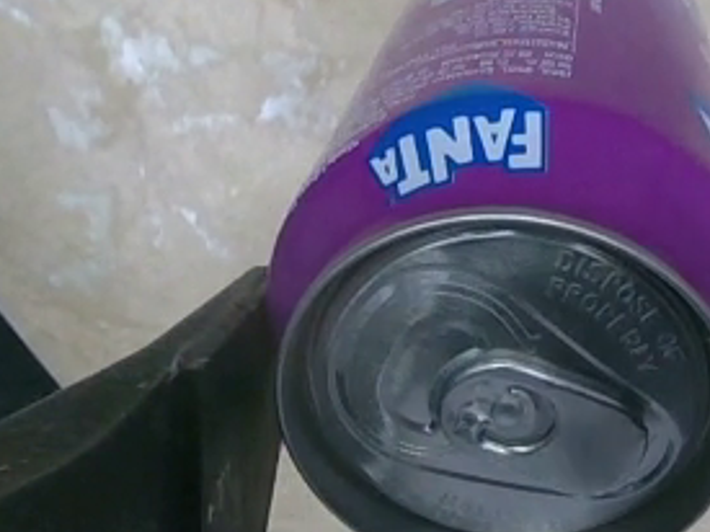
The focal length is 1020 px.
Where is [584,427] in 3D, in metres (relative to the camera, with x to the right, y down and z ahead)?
(0.027, 0.019, 0.118)

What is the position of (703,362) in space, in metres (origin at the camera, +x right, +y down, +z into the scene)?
(0.039, 0.011, 0.112)

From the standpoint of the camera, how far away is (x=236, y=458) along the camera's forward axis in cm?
12.0

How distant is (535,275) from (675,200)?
18 mm

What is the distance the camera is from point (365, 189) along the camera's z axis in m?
0.117

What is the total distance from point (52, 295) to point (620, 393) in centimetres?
26.3

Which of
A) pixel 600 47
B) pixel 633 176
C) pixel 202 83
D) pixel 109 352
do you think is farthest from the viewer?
pixel 109 352

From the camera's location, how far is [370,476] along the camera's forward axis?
5.08 inches

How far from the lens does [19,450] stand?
0.089m

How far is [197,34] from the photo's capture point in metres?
0.311

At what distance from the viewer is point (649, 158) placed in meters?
0.111

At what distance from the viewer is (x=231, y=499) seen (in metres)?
0.119

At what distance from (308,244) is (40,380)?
10.18 inches

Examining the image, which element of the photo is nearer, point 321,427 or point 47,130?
point 321,427

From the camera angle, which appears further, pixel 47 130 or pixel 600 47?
pixel 47 130

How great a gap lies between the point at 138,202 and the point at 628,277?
0.244m

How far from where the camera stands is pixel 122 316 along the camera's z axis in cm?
34.7

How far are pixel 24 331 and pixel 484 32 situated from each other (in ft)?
0.831

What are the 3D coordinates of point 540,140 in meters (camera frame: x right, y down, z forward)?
(0.021, -0.014, 0.111)

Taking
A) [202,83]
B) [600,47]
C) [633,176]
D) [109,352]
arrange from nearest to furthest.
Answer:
[633,176]
[600,47]
[202,83]
[109,352]

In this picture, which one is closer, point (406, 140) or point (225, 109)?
point (406, 140)

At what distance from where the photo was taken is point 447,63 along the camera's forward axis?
5.04 inches

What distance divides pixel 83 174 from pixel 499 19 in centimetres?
21.6
